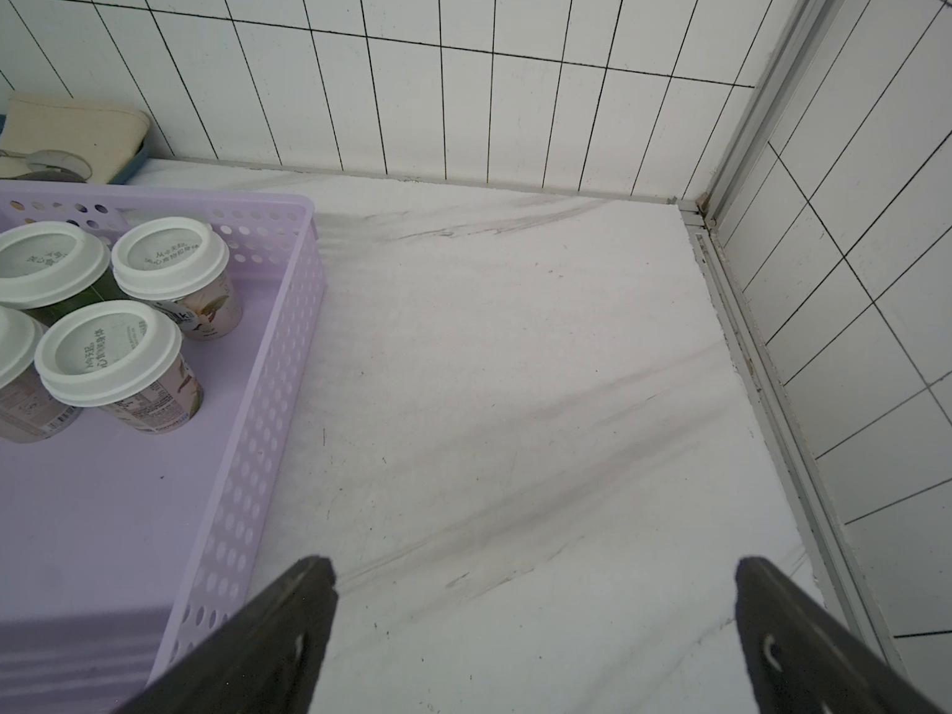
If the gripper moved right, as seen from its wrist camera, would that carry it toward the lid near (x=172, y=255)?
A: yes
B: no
B: no
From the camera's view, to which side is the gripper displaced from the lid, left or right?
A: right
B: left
A: right
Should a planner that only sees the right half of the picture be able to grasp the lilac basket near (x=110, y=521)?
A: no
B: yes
A: no
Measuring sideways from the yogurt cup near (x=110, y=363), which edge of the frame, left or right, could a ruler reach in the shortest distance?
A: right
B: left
B: left
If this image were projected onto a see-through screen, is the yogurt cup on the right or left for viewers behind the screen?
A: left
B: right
B: right
